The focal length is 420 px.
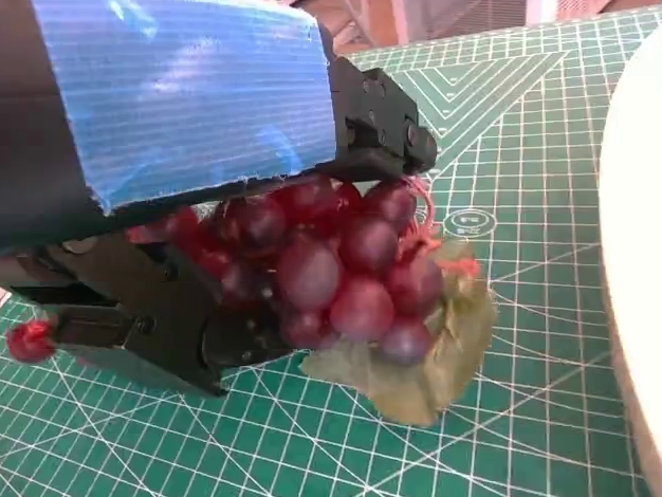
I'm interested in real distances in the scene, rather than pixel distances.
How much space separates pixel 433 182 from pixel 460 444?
0.11 m

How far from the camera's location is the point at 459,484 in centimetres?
11.0

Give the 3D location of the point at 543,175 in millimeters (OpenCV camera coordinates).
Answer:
(89, -31, 174)

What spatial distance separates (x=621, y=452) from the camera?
105 millimetres

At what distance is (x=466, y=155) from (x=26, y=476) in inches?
8.75

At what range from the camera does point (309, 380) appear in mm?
144

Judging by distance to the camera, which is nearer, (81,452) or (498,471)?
(498,471)

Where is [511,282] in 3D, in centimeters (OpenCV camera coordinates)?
(6.4, 1.2, 14.6)

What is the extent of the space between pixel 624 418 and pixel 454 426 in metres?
0.04

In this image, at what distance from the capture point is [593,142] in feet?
0.59

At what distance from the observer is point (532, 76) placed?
0.731 ft

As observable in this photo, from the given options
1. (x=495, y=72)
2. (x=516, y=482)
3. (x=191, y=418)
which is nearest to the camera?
(x=516, y=482)

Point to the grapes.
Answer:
(342, 269)

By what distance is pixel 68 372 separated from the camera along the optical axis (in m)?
0.18

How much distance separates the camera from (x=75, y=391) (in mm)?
171

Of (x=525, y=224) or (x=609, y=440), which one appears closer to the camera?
(x=609, y=440)

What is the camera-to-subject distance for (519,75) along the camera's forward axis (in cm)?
22.6

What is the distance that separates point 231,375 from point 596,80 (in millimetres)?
220
